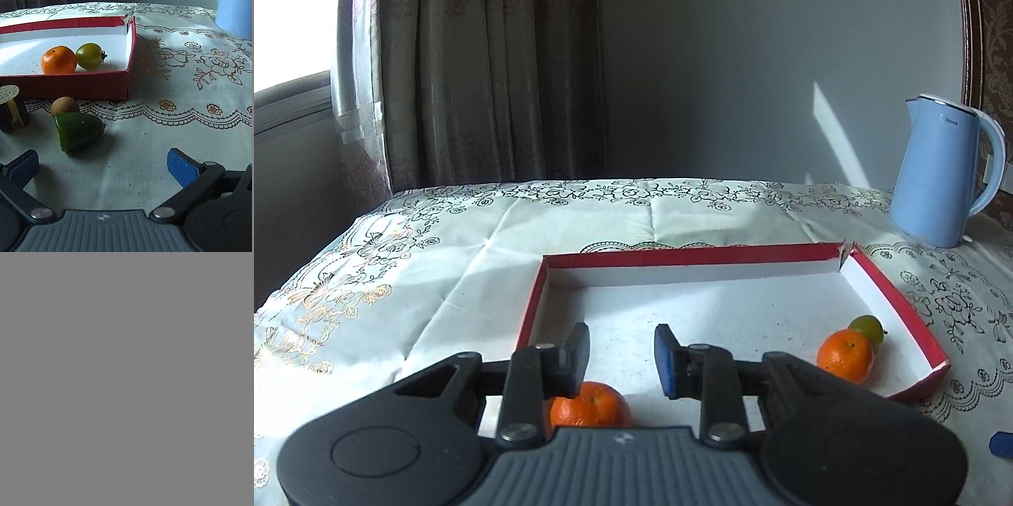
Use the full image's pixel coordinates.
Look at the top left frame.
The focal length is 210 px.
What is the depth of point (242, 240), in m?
0.04
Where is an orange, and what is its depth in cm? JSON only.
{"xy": [58, 59], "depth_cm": 23.0}
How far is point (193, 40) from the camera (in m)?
0.35
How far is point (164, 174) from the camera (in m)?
0.14
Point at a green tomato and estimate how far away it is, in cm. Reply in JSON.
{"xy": [89, 56], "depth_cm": 25.0}
